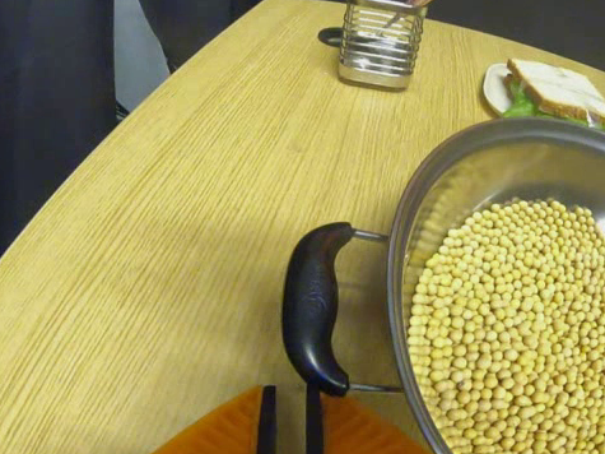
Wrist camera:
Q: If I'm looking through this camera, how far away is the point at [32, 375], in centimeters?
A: I'd estimate 16.3 cm.
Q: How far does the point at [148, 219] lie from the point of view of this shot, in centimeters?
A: It's about 23.8 cm away.
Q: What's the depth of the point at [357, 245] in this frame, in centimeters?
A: The depth is 24.0 cm.
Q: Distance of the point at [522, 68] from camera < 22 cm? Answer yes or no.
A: no
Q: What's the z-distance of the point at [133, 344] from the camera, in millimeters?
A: Somewhere near 185 mm.
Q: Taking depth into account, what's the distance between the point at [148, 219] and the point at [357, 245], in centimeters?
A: Roughly 13.0 cm.
